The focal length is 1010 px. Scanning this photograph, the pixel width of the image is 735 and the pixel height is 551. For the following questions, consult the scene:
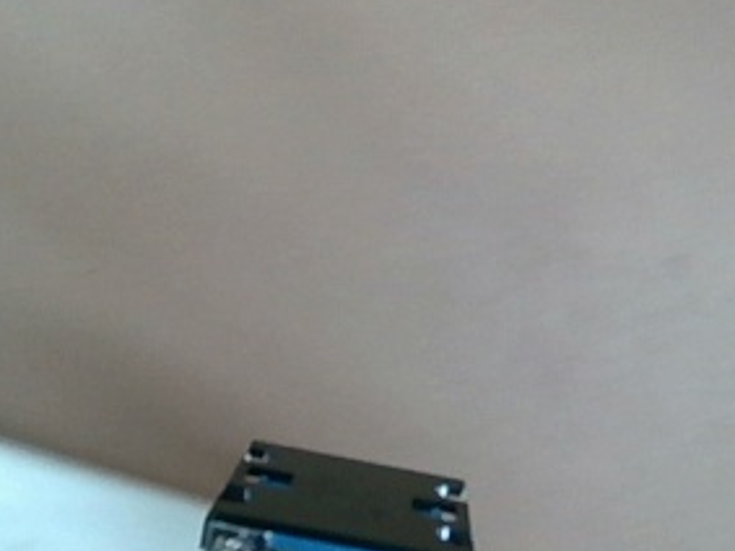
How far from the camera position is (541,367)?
396 millimetres

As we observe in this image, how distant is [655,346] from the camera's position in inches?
15.42

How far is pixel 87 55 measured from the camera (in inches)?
16.66

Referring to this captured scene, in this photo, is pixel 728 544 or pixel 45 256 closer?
pixel 728 544

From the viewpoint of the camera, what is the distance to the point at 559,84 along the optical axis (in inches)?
15.85

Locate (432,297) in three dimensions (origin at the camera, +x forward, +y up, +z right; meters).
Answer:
(0.402, -0.009, 0.026)

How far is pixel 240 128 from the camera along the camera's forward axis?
415 mm

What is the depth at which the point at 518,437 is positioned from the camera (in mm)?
395

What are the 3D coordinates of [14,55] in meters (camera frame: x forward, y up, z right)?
(0.427, 0.090, -0.146)

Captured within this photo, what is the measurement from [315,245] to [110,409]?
108mm

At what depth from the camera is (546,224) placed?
399 millimetres

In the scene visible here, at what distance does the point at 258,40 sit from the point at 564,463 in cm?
21.0

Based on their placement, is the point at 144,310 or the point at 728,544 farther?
the point at 144,310

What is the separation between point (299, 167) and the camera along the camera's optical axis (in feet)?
1.350

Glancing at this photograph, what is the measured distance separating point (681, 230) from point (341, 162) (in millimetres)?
138

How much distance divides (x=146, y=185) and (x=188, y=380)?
0.267ft

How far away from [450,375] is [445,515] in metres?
0.252

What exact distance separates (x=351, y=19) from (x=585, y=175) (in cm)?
11.3

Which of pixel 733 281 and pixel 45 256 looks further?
pixel 45 256

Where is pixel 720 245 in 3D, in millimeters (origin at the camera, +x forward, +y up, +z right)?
(392, 11, 139)

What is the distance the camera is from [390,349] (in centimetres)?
40.2
